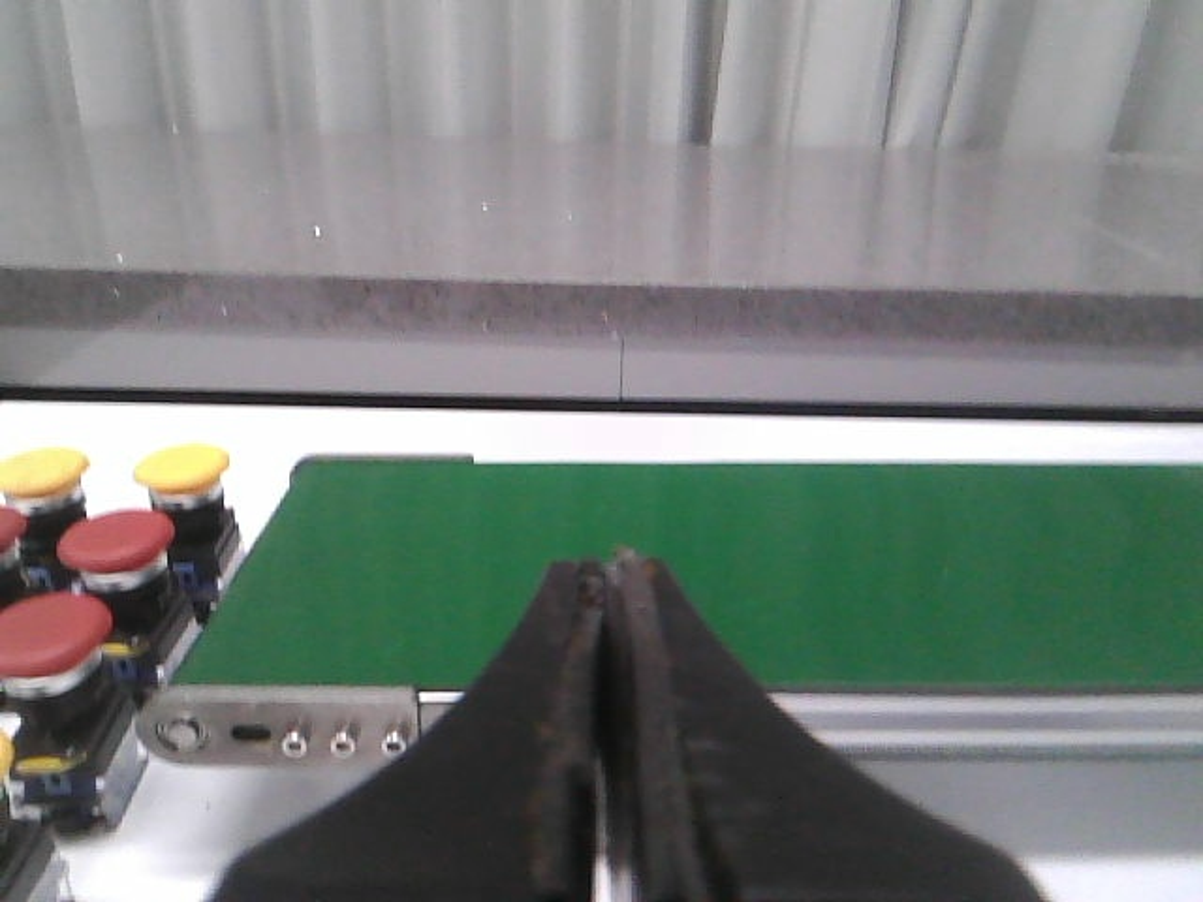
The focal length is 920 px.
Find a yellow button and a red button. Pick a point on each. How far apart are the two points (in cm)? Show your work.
Yellow button: at (185, 468), depth ~ 39.4 cm
Red button: at (51, 630), depth ~ 29.2 cm
Difference in the image plane ~ 4.4 cm
Depth difference = 39.4 - 29.2 = 10.2 cm
Total distance = sqrt(difference in the image plane**2 + depth difference**2) = sqrt(4.4**2 + 10.2**2) = 11.1 cm
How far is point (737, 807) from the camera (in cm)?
6.4
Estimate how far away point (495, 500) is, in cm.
38.7
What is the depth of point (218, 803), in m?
0.32
